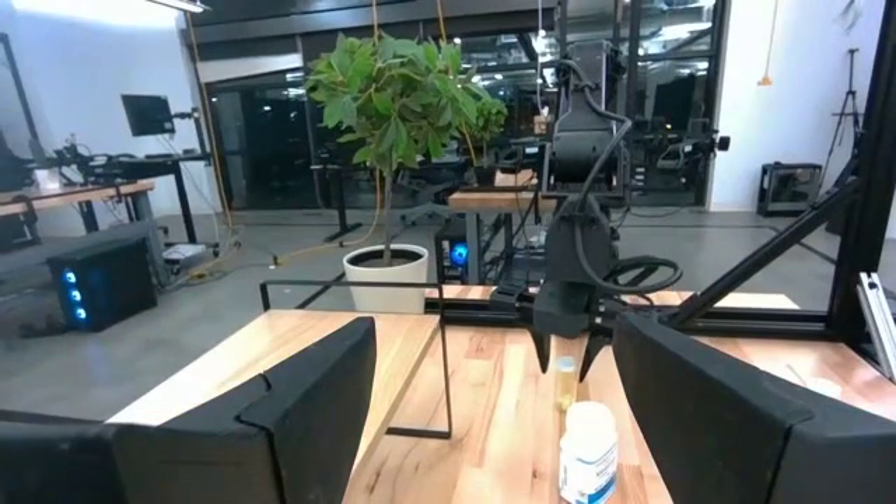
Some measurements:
Determine the left-right offset of the bottle @ (590, 441) from the fingertips. [m] A rough figure will do. Leave out the unit. Count right as positive.
0.11
Going 0.1 metres along the direction the fingers point: short of the bottle @ (590, 441) still? (yes/no)
yes
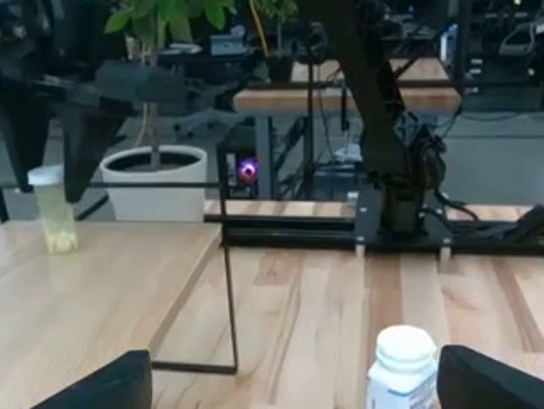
Determine the left-right offset of the bottle @ (401, 379) from the fingertips. [m] A rough figure will do. Leave out the unit. Positive means right.
0.10
Going 0.5 metres along the direction the fingers point: short of the bottle @ (401, 379) still? (yes/no)
no
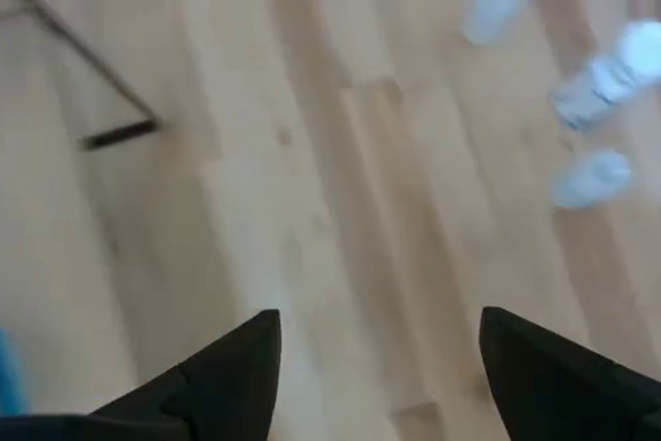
Determine the left-right offset of the bottle @ (645, 61) from the fingertips. [m] A rough figure will do. Leave out the unit. Count right as positive.
0.19
Going 0.12 metres along the direction the fingers point: short of the bottle @ (645, 61) still? (yes/no)
yes
